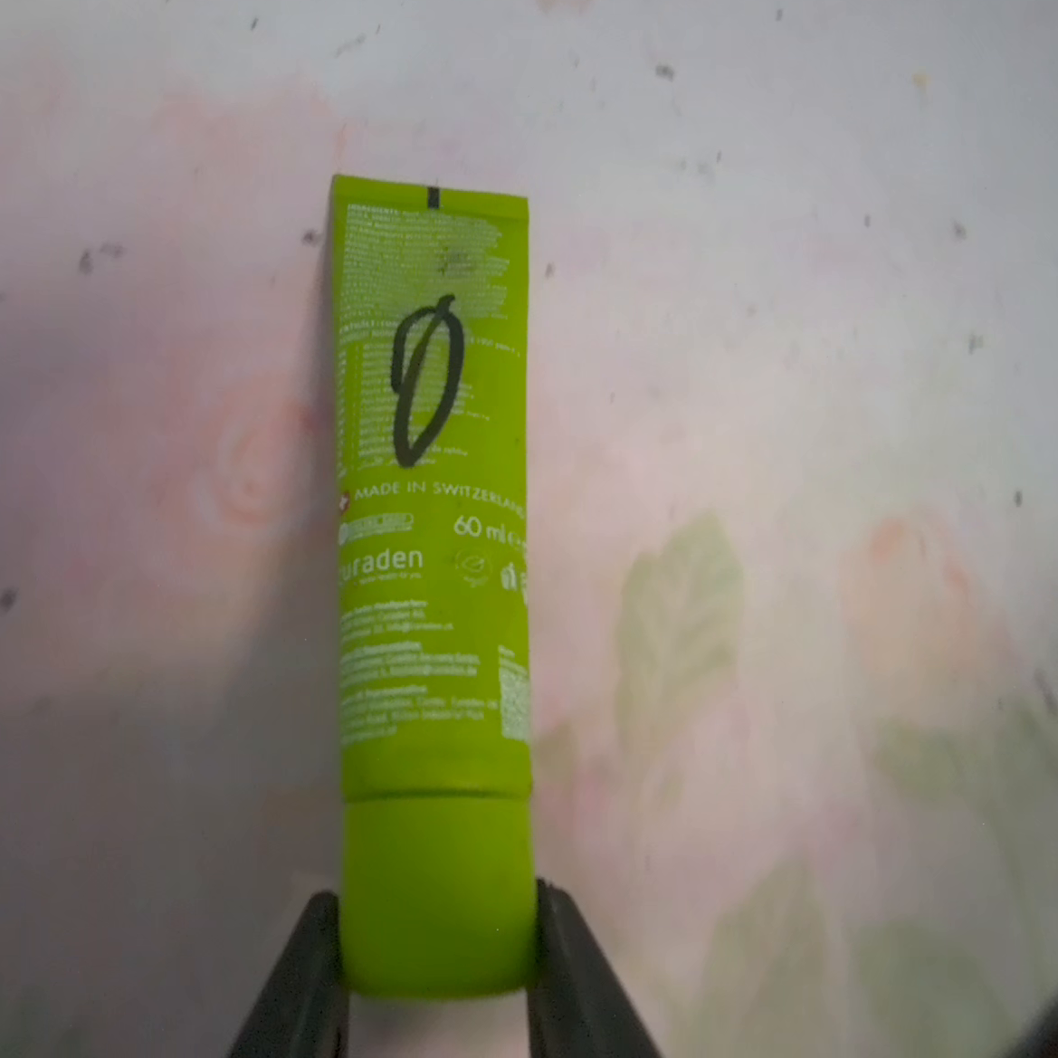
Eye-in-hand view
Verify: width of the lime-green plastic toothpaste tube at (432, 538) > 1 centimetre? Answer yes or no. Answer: yes
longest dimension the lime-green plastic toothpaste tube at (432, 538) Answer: Probably 13.6 centimetres.
